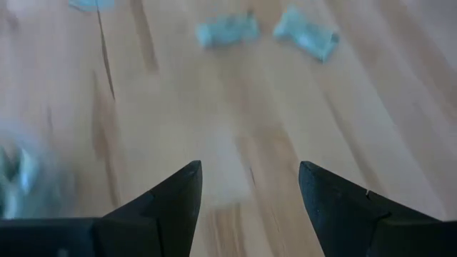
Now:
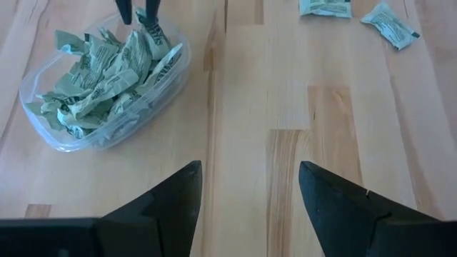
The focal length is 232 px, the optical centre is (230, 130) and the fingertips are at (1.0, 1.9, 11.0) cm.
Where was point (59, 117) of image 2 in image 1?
out of view
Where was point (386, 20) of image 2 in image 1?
[299, 28]
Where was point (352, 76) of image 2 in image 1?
[282, 109]
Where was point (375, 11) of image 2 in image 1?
[284, 21]
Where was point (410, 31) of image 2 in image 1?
[328, 36]
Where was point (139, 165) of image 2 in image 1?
out of view
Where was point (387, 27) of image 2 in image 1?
[302, 36]
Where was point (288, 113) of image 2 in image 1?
[220, 181]
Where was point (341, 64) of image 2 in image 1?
[266, 97]
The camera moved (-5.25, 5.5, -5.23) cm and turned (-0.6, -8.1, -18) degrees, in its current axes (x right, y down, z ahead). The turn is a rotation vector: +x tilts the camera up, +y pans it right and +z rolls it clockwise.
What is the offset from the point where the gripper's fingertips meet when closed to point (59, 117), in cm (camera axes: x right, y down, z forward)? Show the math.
In image 1: out of view, so can't triangulate
Depth by eye ≈ 17.7 cm
Right of the camera ≈ -13.2 cm
Down from the camera ≈ -1.0 cm
Offset = (right, down, depth) - fingertips = (-13.2, -1.0, 17.7) - (1.0, 1.9, 11.0) = (-14.2, -2.9, 6.7) cm
Is that point where the fingertips would close? no
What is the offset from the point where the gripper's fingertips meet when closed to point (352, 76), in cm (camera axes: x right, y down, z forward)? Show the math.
In image 1: (282, 109)
Lens distortion: small
Without the rotation = (282, 109) rotated by (0.6, 8.1, 18) degrees = (322, 129)
Shift in y = 129 - 76 = 53 px
Pixels from centre = 129 - 130 = -1 px
Depth = (focal length × move down - pixels from centre × move ahead) / shift = (232 × 5.5 - (-1) × (-5.23)) / 53 = (1276 - 5.23) / 53 = 1270.77 / 53 = 24.0 cm
Right of the camera = (x - centre x) × depth / focal length = (352 - 230) × 24.0 / 232 = 12.6 cm
Down from the camera = (y - centre y) × depth / focal length = (76 - 130) × 24.0 / 232 = -5.6 cm
Offset = (right, down, depth) - fingertips = (12.6, -5.6, 24.0) - (1.0, 1.9, 11.0) = (11.6, -7.5, 13.0) cm
Is that point where the fingertips would close? no
